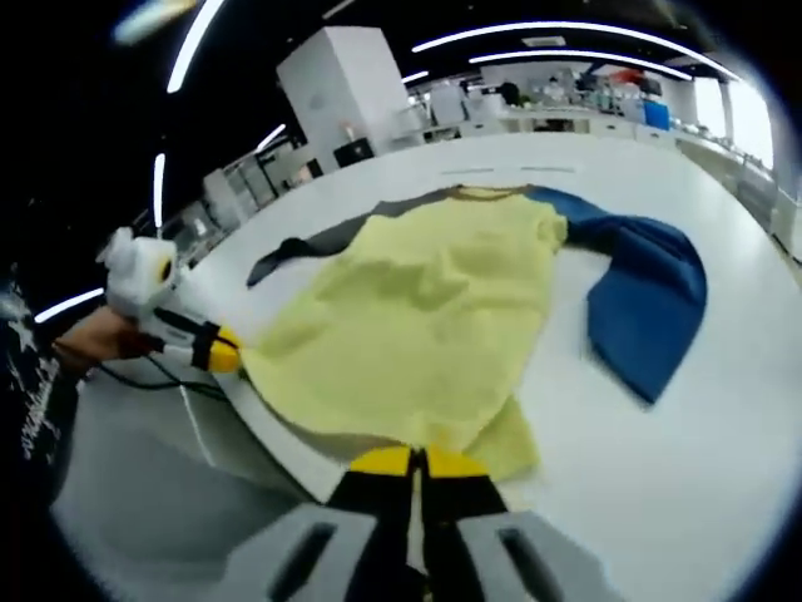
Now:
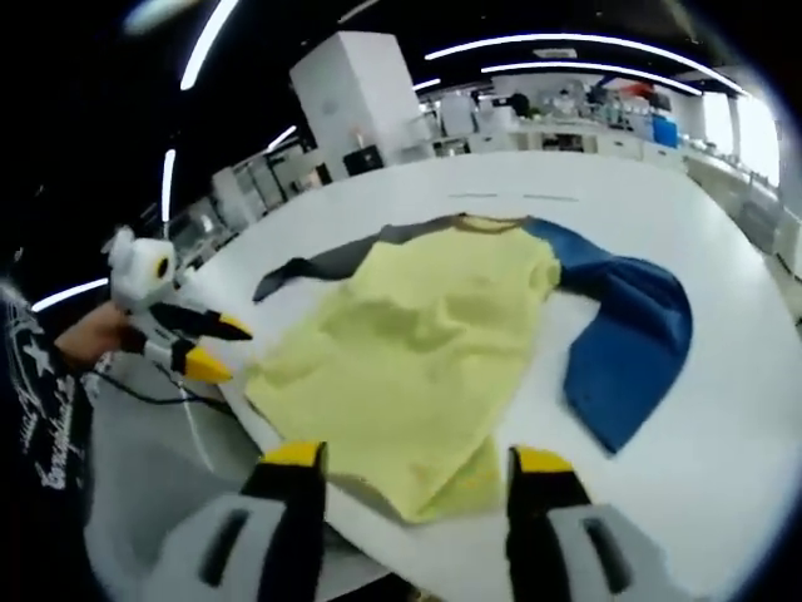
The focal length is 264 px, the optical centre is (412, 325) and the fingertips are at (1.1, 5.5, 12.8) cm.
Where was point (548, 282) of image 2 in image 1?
[555, 237]
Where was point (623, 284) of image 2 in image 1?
[633, 235]
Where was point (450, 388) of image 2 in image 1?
[462, 344]
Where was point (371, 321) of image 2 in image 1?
[371, 284]
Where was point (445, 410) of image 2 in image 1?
[459, 367]
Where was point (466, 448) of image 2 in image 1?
[489, 407]
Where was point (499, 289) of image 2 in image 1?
[506, 240]
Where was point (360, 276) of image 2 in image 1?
[356, 244]
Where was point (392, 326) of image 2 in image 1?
[394, 287]
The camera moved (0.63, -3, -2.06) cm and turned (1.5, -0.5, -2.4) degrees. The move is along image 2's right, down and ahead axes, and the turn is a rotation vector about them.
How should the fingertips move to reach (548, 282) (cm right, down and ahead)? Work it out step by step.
Match in image 1: (555, 237)
Lens distortion: too large to triangulate
Depth ≈ 24.0 cm
Right of the camera ≈ 13.7 cm
Down from the camera ≈ -4.3 cm
Offset = (right, down, depth) - fingertips = (13.7, -4.3, 24.0) - (1.1, 5.5, 12.8) = (12.6, -9.8, 11.2) cm
Is that point where the fingertips would close? no
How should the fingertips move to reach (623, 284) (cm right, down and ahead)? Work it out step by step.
Match in image 1: (633, 235)
Lens distortion: too large to triangulate
Depth ≈ 18.2 cm
Right of the camera ≈ 19.2 cm
Down from the camera ≈ -3.8 cm
Offset = (right, down, depth) - fingertips = (19.2, -3.8, 18.2) - (1.1, 5.5, 12.8) = (18.1, -9.3, 5.4) cm
Is that point where the fingertips would close? no
